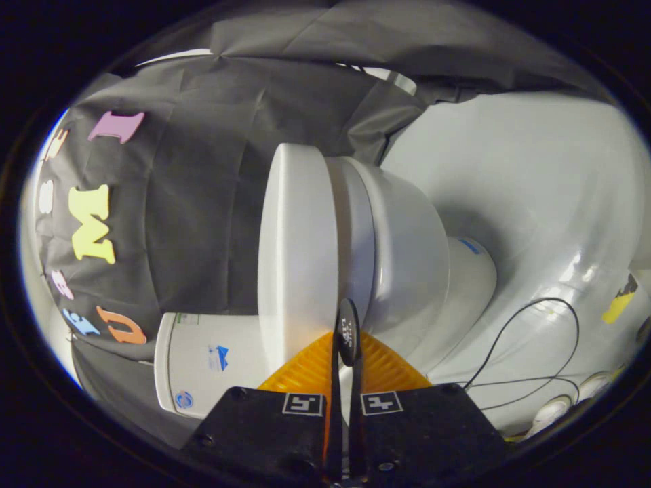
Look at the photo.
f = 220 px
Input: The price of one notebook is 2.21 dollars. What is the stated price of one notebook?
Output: The stated price of one notebook is 2.21 dollars.
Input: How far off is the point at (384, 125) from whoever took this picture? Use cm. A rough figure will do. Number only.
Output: 74
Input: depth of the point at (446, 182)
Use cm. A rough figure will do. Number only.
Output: 51
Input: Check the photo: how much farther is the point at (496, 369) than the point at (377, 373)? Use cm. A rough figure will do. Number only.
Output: 15
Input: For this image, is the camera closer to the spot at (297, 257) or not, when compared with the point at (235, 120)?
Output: Yes.
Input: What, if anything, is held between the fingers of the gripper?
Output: The gripper appears to be holding a small, dark, oval object with light markings on it.
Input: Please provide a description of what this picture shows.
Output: A fisheye view shows a gripper with orange fingers in front of a white toilet-like fixture, with colorful letters on a dark sheet to the left and a dark cable on the right.
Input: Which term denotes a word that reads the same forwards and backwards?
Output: A palindrome
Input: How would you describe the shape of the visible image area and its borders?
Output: Rounded fisheye view with black borders
